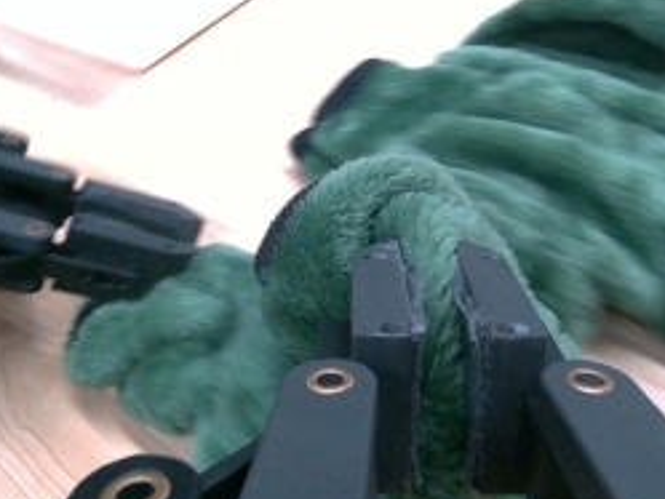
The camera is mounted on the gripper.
**Say how much deeper the garment at (618, 140) sits than the point at (412, 305). (in cm)**
Approx. 9 centimetres

**how far apart the garment at (618, 140) and the point at (412, 137)
(in cm)**
Approx. 7 centimetres

**Determine whether the point at (658, 188) is located at a distance greater than 40 centimetres from the camera. Yes or no?**
No

**What distance separates the point at (412, 137) from the camera (cm)?**
Approx. 20 centimetres

**Which is nearest the camera out of the point at (89, 284) and the point at (417, 188)?**
The point at (417, 188)

